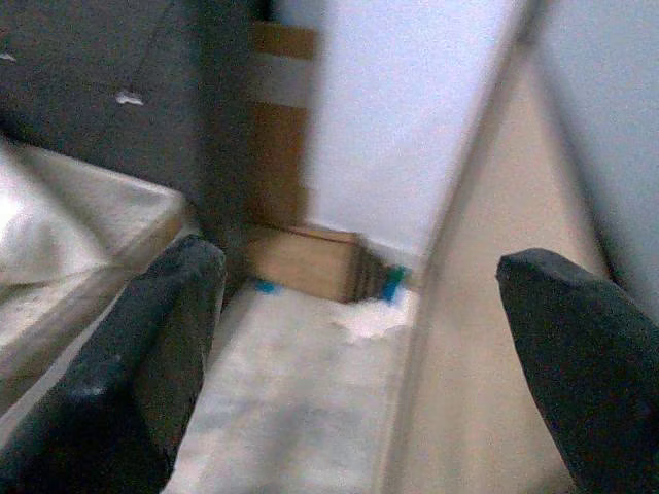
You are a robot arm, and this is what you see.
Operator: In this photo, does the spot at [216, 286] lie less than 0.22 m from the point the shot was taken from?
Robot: Yes
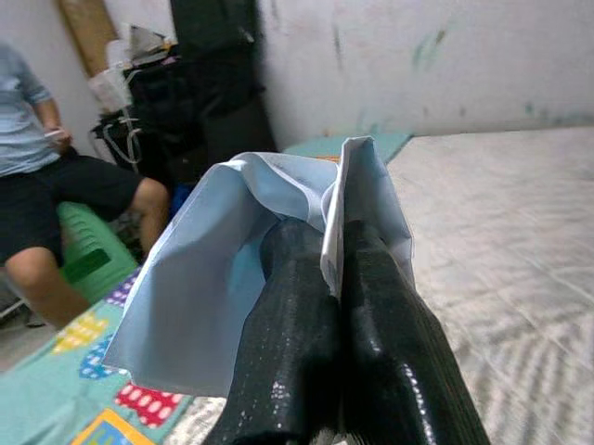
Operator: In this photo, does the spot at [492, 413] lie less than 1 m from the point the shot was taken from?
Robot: Yes
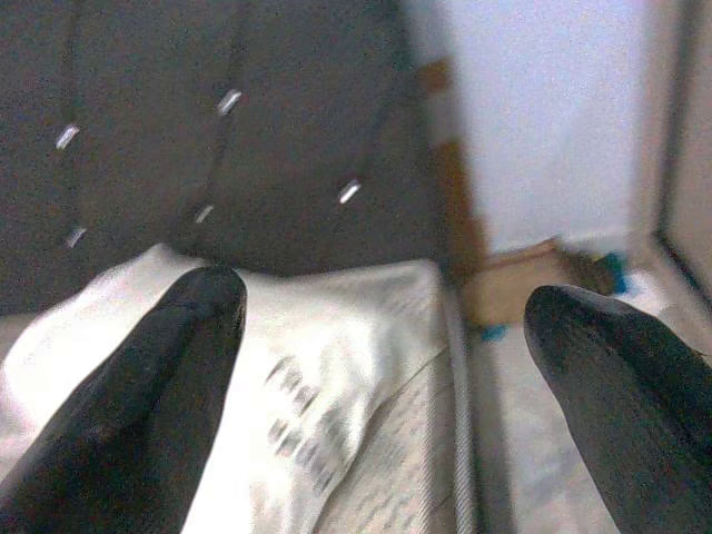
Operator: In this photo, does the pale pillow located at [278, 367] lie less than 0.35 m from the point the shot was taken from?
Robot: No
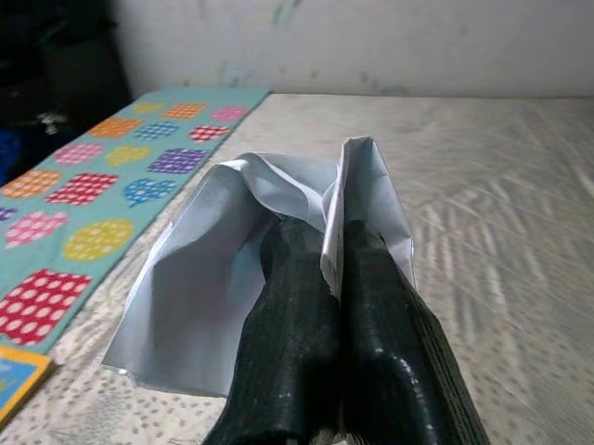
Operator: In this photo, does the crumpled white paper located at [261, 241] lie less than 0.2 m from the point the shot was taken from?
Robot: Yes
